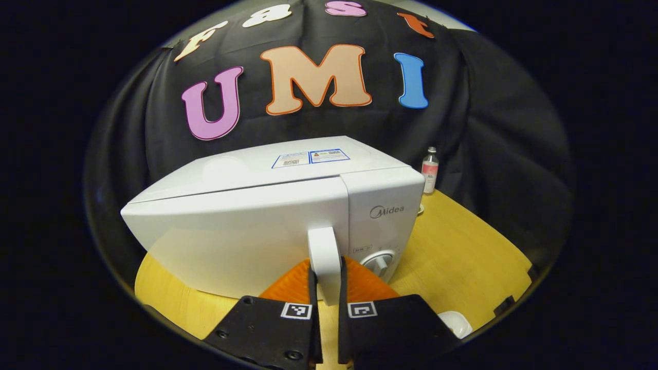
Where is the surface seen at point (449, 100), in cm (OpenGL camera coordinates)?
(50.9, 42.4, -45.6)

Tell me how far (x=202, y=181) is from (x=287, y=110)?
404 millimetres

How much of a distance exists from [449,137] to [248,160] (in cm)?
77.5

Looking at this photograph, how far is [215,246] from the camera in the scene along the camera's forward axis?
0.389 ft

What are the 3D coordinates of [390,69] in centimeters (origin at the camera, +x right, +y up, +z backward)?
(21.5, 46.8, -39.4)

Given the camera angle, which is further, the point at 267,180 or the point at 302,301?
the point at 267,180

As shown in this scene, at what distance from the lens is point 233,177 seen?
0.145 meters

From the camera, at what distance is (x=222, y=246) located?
119 mm

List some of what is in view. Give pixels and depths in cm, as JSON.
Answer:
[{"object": "small bottle", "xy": [430, 177], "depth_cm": 46.3}, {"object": "knob", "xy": [378, 261], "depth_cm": 15.2}]

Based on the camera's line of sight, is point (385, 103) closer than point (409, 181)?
No

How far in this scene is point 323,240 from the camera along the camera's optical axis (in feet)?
0.375

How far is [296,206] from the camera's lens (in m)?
0.112

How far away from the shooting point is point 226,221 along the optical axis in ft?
0.355

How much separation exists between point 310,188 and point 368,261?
10.9cm

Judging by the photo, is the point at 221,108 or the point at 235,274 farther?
the point at 221,108

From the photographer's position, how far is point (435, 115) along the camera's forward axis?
19.49 inches

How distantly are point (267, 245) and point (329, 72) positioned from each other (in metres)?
0.540

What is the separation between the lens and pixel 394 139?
21.16 inches
